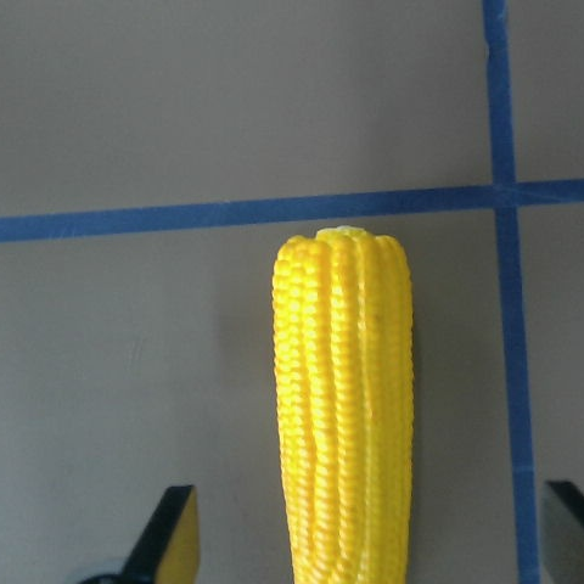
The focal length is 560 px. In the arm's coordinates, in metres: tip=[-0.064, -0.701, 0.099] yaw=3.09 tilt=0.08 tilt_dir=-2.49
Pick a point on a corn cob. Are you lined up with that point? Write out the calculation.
Corn cob: at (342, 414)
Going straight down, the gripper lands at: (350, 453)
Gap right in the picture ≈ -0.003 m
Gap up in the picture ≈ 0.014 m
Picture right, in the arm's axes = (cos(yaw), sin(yaw)) = (cos(3.09), sin(3.09)) = (-0.999, 0.052)
Picture up, in the arm's axes = (-sin(yaw), cos(yaw)) = (-0.052, -0.999)
Move = gap right · picture right + gap up · picture up = -0.003 · (-0.999, 0.052) + 0.014 · (-0.052, -0.999) = (0.002, -0.014) m
New position = tip + move = (-0.064, -0.701) + (0.002, -0.014) = (-0.062, -0.715) m
Distance to move = √(0.002² + (-0.014)²) = 0.014 m
Lined up (within 0.02 m)? 0.014 < 0.02, so yes
